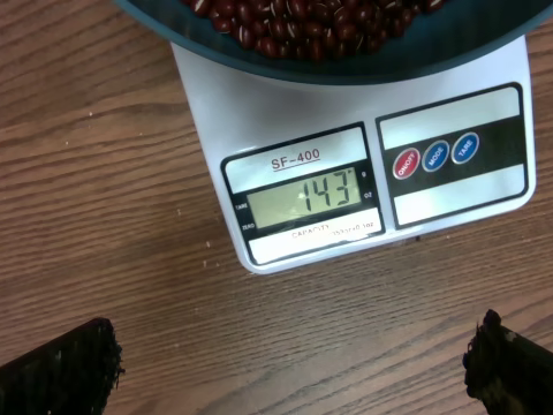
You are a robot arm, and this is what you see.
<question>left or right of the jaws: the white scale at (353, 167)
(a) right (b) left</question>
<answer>(a) right</answer>
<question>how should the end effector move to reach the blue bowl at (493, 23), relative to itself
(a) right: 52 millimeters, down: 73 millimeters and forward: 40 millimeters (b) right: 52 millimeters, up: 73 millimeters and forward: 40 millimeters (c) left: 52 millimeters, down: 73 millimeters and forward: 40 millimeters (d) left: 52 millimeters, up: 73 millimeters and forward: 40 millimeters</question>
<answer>(b) right: 52 millimeters, up: 73 millimeters and forward: 40 millimeters</answer>
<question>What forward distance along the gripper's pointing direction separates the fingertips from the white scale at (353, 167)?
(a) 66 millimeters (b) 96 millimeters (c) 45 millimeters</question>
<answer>(b) 96 millimeters</answer>
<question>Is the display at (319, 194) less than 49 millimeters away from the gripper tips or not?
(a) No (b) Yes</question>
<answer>(a) No</answer>
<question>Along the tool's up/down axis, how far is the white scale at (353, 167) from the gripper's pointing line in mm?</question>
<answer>Up: 12 millimeters</answer>
